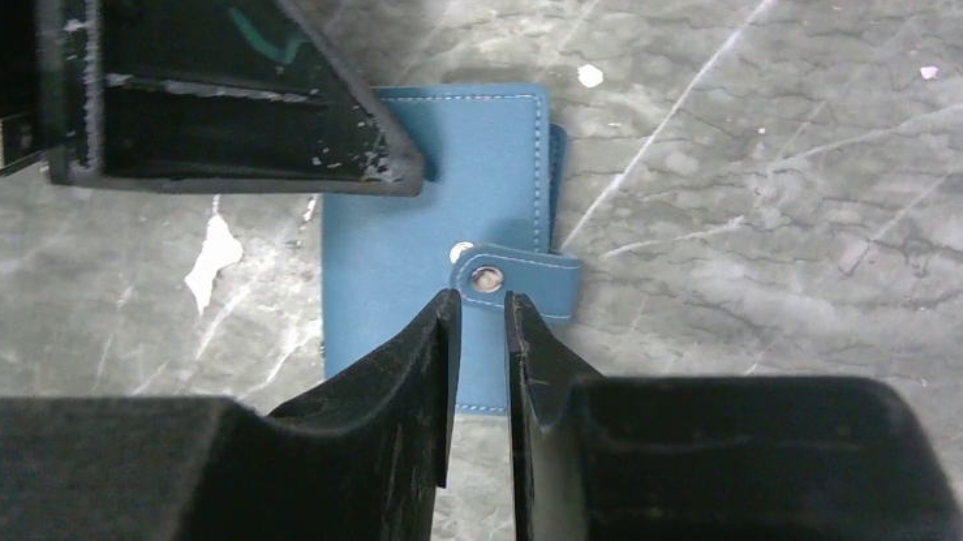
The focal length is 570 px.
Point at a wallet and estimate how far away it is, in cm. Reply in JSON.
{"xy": [460, 237], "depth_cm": 18.2}
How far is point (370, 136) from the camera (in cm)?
15.4
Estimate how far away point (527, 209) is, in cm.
17.5
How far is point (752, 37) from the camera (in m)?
0.168
